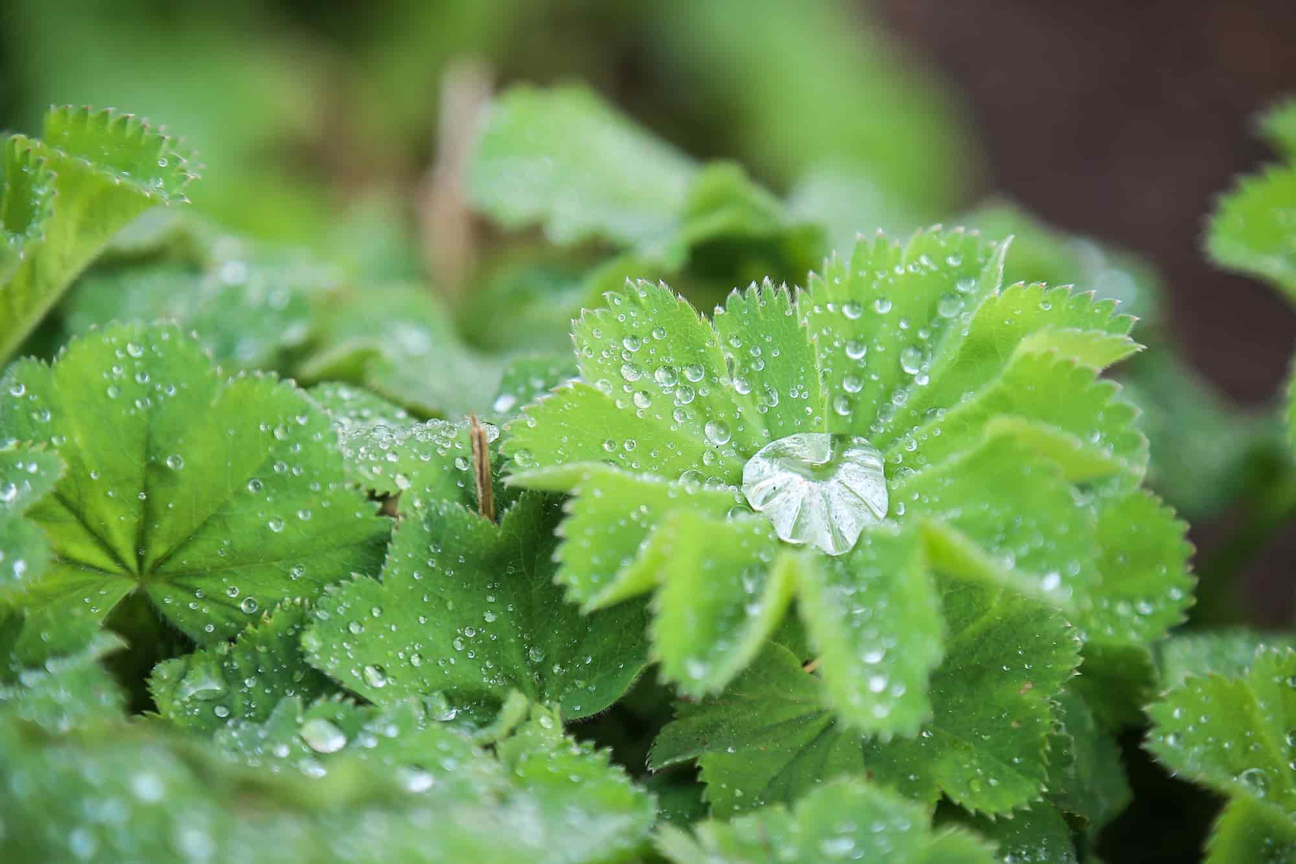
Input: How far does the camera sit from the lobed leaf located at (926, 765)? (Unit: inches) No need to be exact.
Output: 5 inches
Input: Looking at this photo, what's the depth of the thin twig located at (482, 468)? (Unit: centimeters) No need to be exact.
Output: 13 centimeters
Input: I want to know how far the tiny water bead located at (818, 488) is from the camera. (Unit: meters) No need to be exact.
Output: 0.13 meters
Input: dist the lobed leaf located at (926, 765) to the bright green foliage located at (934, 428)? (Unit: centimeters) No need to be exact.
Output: 3 centimeters
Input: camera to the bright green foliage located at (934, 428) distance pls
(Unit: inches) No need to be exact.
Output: 5 inches
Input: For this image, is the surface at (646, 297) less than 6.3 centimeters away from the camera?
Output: no
